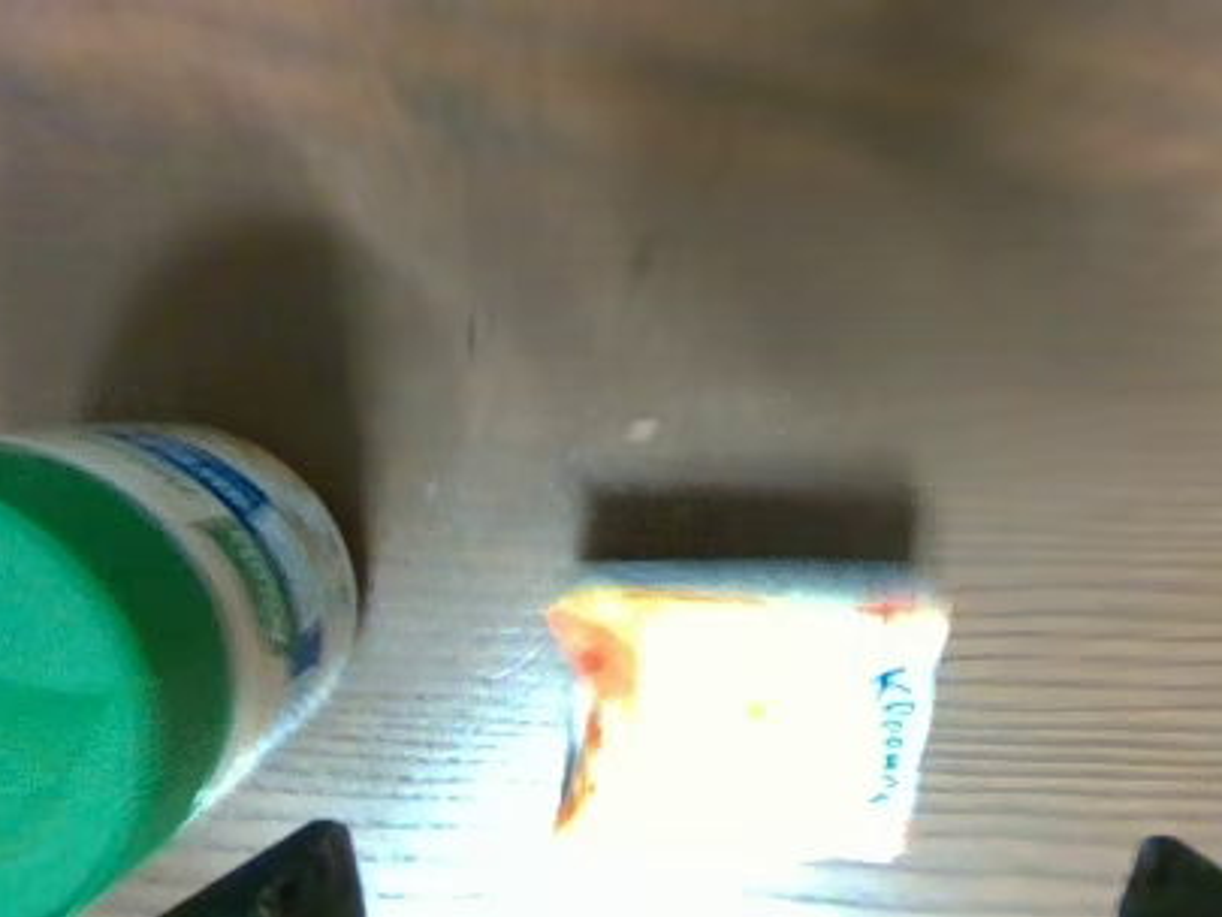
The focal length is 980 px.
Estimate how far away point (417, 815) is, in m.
0.207
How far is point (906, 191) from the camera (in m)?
0.193
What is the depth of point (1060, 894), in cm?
22.2
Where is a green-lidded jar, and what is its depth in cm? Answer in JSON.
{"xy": [67, 598], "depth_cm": 11.3}
